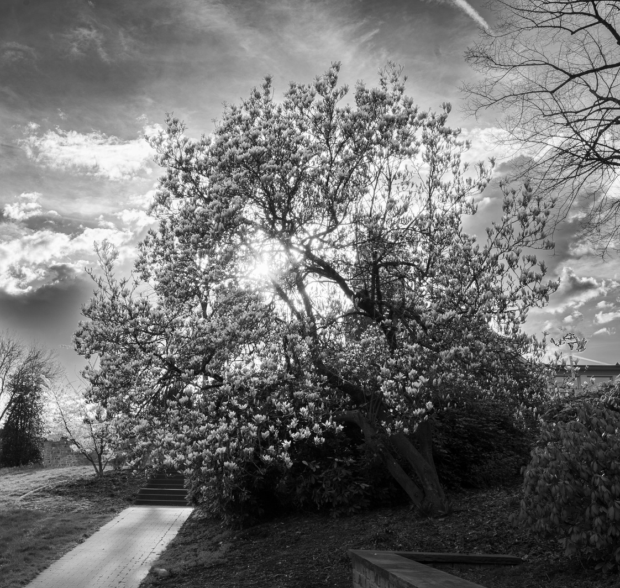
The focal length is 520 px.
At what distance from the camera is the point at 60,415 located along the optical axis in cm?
2325

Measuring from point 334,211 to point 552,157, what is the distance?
4467 mm

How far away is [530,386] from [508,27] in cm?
705

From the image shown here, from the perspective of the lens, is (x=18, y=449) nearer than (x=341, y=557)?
No

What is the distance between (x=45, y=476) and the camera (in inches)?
800

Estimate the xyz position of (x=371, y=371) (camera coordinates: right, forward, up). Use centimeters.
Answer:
(103, 876, -130)

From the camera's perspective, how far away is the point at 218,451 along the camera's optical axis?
23.8 ft

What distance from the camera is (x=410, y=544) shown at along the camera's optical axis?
7.97m

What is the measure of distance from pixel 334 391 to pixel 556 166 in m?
6.04

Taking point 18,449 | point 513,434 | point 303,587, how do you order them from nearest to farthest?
point 303,587
point 513,434
point 18,449

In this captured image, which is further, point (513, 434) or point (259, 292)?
point (513, 434)

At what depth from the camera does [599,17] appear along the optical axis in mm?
9905

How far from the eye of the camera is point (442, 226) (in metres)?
9.48

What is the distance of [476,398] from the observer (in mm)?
9696

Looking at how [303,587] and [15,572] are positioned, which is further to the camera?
[15,572]

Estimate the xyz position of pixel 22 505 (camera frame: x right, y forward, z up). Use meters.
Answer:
(-8.50, 15.36, -6.28)

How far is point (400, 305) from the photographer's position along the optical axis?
30.6 ft

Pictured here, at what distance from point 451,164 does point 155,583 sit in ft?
30.1

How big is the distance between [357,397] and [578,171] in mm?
6058

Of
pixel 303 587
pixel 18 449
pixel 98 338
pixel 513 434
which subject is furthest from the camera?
pixel 18 449

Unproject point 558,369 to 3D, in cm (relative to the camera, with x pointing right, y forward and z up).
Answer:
(430, 894, -131)

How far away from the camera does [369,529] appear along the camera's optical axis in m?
9.22

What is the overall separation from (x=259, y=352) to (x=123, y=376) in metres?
2.24
